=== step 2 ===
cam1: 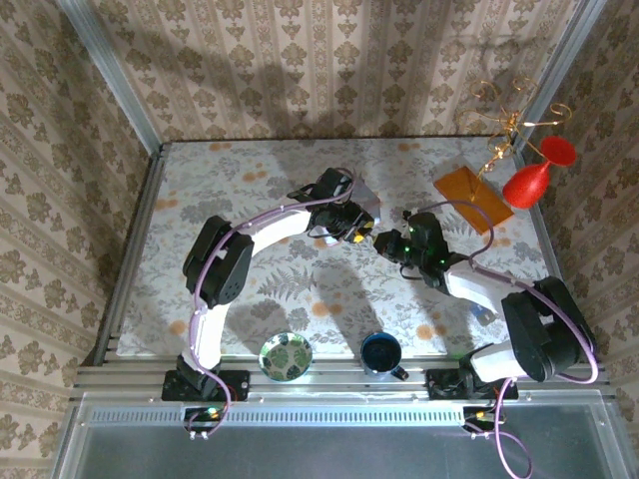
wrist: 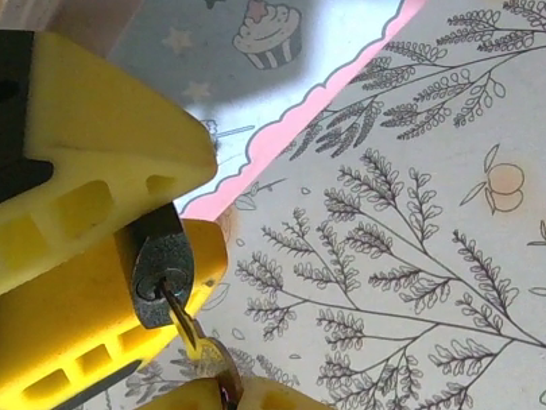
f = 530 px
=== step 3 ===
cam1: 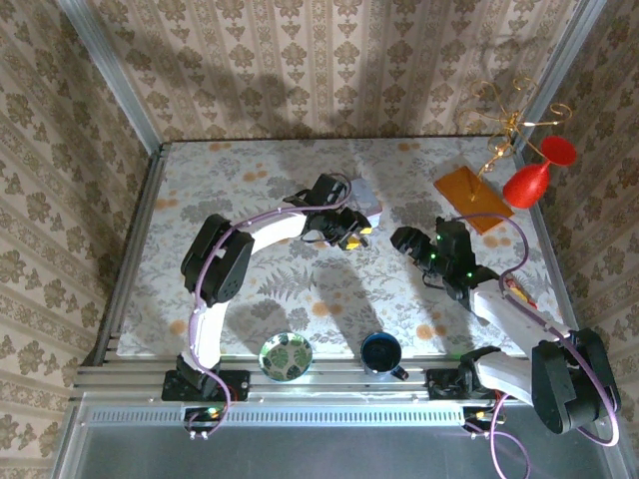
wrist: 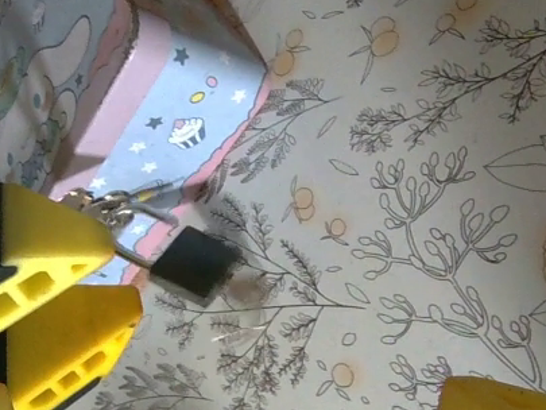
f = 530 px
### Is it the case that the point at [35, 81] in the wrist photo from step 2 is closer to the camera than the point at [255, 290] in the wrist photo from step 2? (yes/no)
Yes.

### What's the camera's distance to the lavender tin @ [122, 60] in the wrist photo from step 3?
Approximately 17.9 cm.

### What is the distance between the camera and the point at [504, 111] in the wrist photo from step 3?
Approximately 17.0 cm.

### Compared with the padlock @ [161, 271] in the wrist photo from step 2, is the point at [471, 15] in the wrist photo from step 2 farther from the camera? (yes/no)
Yes.

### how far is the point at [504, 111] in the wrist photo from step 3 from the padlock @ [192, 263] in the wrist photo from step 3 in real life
Approximately 12.8 cm.

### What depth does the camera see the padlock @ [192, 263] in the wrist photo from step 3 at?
Approximately 21.9 cm.

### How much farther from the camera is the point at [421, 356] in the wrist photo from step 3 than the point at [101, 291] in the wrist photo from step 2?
6.2 cm.

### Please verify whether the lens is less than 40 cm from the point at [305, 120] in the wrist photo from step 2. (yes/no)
Yes.

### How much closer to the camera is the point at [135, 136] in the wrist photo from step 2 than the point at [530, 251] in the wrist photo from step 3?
7.1 cm.

